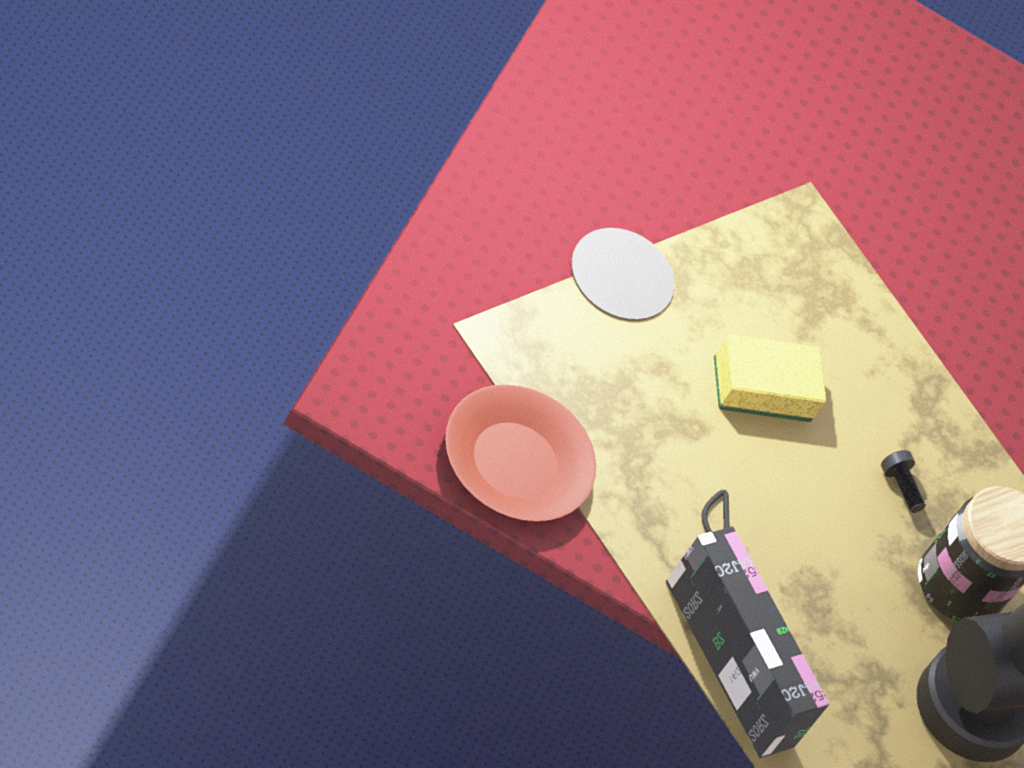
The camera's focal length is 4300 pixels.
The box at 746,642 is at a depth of 3.7 metres.
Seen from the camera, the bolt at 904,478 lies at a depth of 3.9 metres.
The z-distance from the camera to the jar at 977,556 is 3.8 metres.
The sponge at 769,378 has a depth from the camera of 3.9 metres.
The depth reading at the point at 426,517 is 4.5 metres.
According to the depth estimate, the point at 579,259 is 4.0 metres from the camera.
